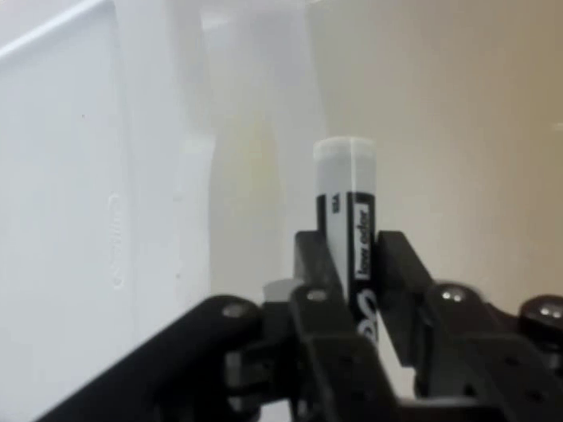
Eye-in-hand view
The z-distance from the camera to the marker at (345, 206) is 17.0 centimeters.
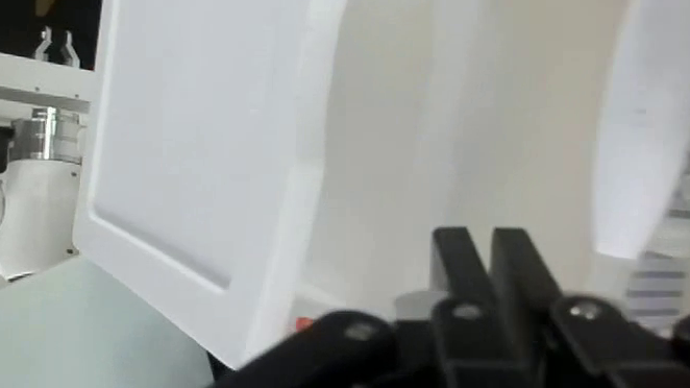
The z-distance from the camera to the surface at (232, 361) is 34.9 centimeters.
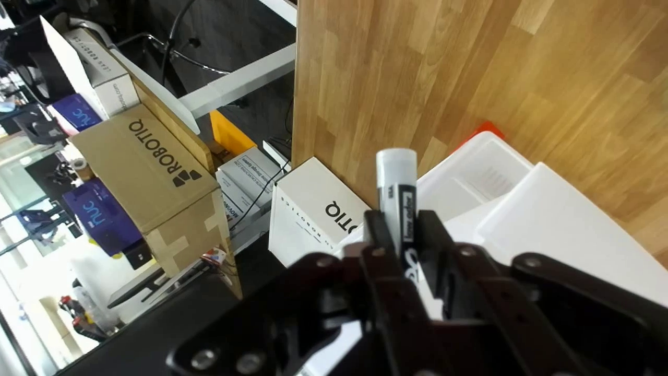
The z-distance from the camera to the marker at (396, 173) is 16.4 centimeters.
